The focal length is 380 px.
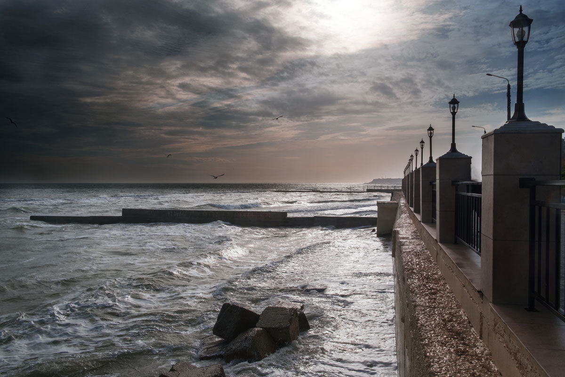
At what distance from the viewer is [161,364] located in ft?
19.4

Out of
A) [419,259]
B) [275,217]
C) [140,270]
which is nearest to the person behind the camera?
[419,259]

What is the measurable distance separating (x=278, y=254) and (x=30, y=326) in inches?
348

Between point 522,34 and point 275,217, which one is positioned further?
point 275,217

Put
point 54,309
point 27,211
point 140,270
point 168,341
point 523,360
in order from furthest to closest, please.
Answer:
1. point 27,211
2. point 140,270
3. point 54,309
4. point 168,341
5. point 523,360

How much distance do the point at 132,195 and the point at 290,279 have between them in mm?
74770

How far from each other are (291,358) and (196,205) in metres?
43.4

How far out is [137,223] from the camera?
28.7m

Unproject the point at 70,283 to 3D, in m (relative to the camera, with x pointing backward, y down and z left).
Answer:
(-11.00, 2.75, 6.13)

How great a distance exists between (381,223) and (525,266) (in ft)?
53.3

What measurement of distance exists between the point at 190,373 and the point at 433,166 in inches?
255

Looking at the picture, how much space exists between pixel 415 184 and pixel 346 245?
4.93 m

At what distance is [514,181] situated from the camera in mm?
2893

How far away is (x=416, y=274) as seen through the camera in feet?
15.3

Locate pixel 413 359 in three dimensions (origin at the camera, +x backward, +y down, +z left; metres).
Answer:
(-3.03, 1.36, -1.04)

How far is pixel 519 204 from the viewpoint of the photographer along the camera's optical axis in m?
2.88

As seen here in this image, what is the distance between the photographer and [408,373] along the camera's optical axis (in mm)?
3420

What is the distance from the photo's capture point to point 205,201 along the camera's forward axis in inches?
2314

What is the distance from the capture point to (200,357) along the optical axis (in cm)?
604

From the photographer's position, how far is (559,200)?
279 cm

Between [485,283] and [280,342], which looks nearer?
[485,283]

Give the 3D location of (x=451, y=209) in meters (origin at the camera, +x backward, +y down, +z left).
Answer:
(-5.64, 0.32, -2.51)

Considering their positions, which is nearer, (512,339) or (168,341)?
(512,339)
